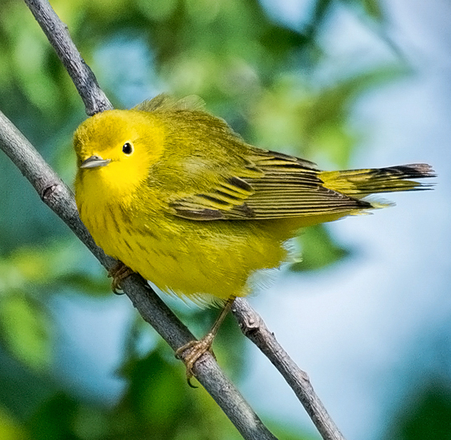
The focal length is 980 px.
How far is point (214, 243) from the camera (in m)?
0.287
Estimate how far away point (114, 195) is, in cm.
27.7
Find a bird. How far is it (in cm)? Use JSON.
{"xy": [207, 200], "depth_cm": 29.5}
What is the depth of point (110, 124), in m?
0.274
